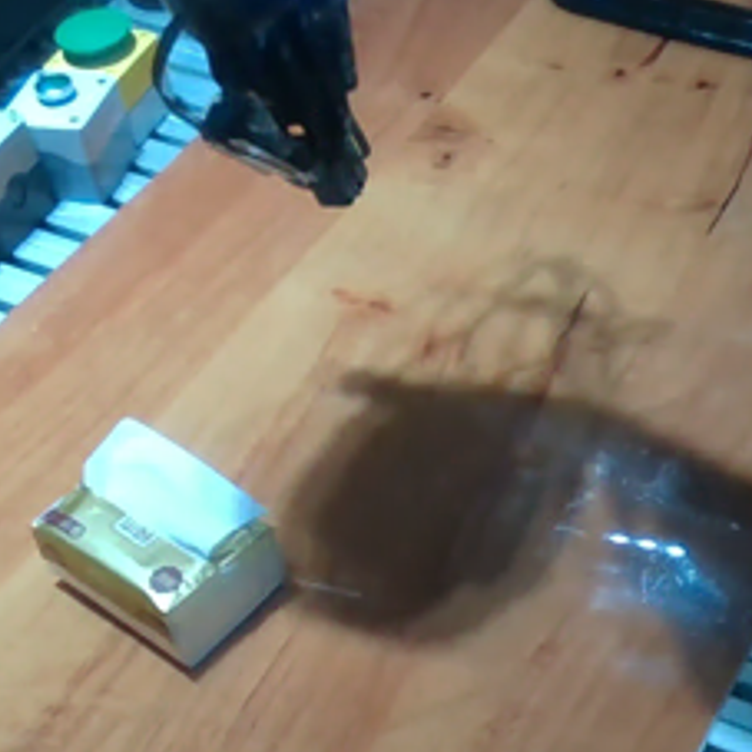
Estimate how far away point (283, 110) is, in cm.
79.6
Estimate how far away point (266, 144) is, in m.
0.77
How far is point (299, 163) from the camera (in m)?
0.80
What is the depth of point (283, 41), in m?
0.78
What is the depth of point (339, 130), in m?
0.83
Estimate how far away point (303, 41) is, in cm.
78.5
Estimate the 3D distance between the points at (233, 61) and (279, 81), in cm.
3.2
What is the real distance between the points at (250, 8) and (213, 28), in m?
0.02
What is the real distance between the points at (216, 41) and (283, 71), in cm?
3.9
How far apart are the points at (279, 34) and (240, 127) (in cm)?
6.0
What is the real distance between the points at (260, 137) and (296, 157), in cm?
3.1
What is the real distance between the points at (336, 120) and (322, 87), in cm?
2.3
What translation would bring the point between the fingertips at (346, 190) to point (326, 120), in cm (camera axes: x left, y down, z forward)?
0.8, -3.2, -2.7
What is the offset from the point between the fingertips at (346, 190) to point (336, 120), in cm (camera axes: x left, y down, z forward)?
0.2, -3.2, -3.0
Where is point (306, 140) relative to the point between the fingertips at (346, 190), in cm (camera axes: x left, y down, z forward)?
1.5, -1.6, -5.1
